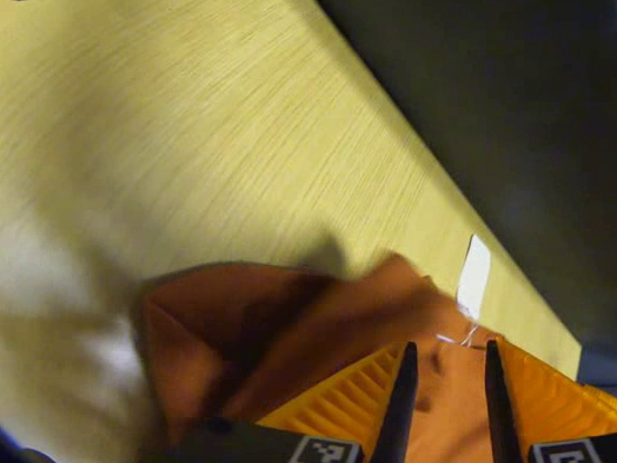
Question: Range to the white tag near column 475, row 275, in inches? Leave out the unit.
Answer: 12.4

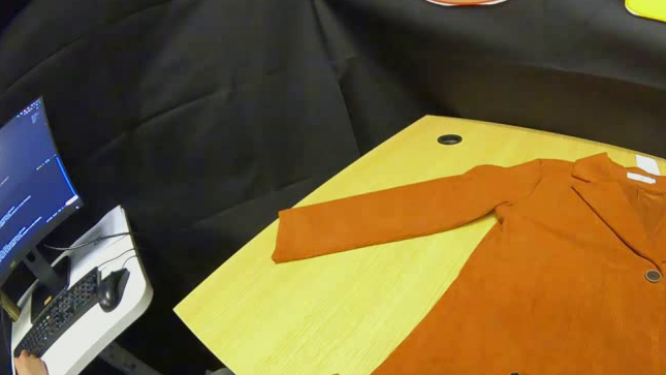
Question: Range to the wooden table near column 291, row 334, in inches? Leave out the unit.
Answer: 13.5

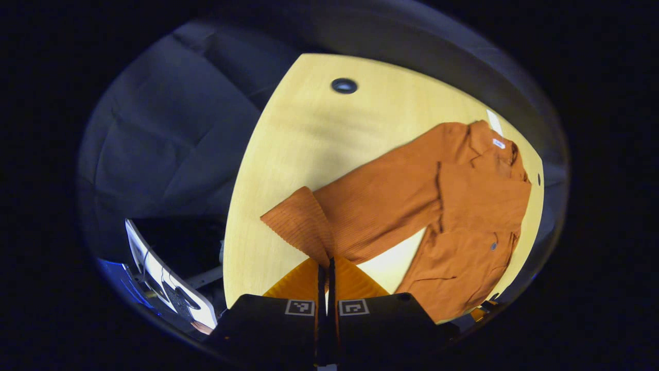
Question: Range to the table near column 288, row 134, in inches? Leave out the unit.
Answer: 10.2

